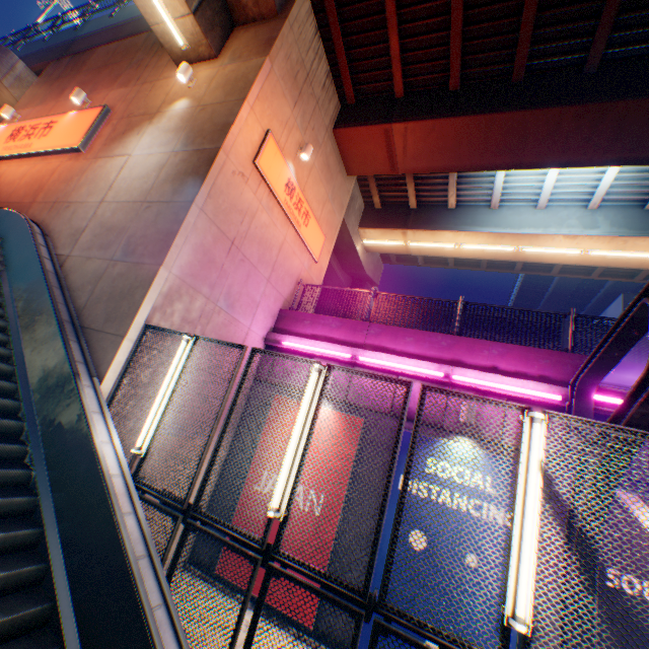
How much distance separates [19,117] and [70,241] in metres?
9.42

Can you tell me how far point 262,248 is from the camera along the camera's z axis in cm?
893

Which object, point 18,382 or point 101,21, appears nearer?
point 18,382

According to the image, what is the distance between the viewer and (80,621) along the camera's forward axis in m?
3.51

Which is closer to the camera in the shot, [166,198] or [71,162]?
[166,198]

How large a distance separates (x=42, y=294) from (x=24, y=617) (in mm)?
5159

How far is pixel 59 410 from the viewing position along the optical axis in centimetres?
486

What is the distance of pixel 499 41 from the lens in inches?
365

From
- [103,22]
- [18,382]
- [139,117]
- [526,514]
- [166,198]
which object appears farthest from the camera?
[103,22]

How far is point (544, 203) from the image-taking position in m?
13.3

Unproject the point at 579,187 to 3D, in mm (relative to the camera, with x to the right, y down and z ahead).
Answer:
(9916, -5343, 12617)

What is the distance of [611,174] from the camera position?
11422 millimetres

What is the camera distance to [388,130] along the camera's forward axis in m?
10.9

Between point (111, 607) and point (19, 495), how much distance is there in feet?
6.28

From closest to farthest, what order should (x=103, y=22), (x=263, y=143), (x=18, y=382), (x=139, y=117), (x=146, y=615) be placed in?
1. (x=146, y=615)
2. (x=18, y=382)
3. (x=263, y=143)
4. (x=139, y=117)
5. (x=103, y=22)

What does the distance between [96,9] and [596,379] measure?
75.2ft

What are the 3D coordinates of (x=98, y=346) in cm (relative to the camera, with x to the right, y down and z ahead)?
(-410, 40, 589)

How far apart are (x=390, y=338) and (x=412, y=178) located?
888 cm

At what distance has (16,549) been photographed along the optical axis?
382 cm

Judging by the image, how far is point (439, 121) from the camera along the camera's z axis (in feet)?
33.3

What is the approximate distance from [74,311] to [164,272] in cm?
192

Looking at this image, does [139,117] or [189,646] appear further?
[139,117]

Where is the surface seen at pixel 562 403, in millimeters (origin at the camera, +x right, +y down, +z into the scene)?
(4898, 1619, 6684)
